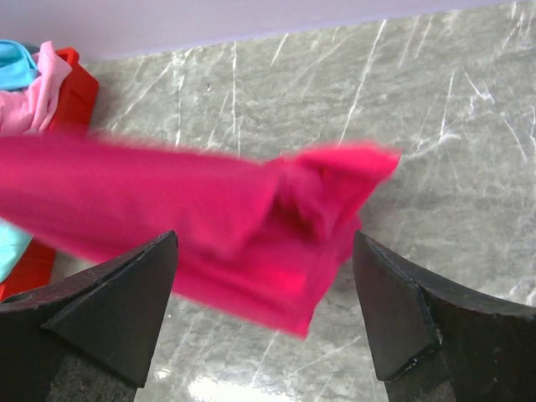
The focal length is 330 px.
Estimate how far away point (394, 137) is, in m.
0.420
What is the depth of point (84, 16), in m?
0.554
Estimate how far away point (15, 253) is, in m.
0.435
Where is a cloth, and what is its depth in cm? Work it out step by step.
Position in the image: (19, 71)
Endpoints: (19, 43), (19, 89)
Apparent span = 89 − 43 = 46 px
Actual span ≈ 7.1 cm
Distance from the camera = focal length × actual span / apparent span = 330 × 7.1 / 46 = 50.9 cm
